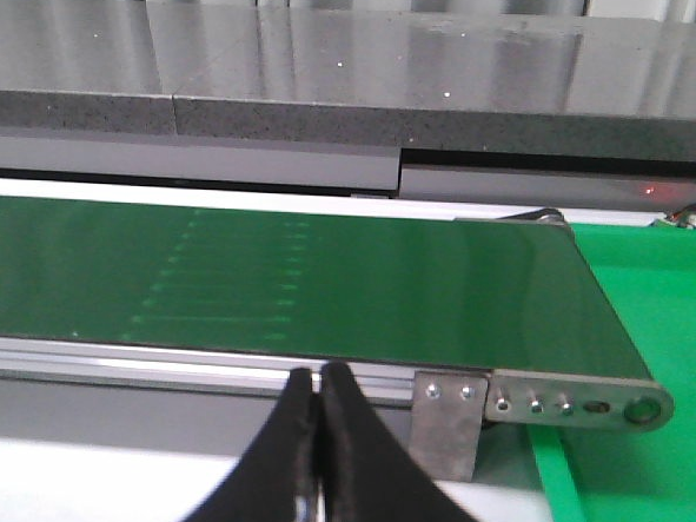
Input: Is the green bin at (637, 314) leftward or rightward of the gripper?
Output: It's right for the green bin at (637, 314).
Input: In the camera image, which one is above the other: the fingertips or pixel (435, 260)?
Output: Pixel (435, 260) appears above the fingertips in the camera image.
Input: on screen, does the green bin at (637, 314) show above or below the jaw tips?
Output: The green bin at (637, 314) appears above the jaw tips in the frame.
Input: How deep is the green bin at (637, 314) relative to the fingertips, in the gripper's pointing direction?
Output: Estimated 282 mm.
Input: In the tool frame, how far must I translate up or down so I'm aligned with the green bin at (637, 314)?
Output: It's 119 mm down in the gripper's frame.
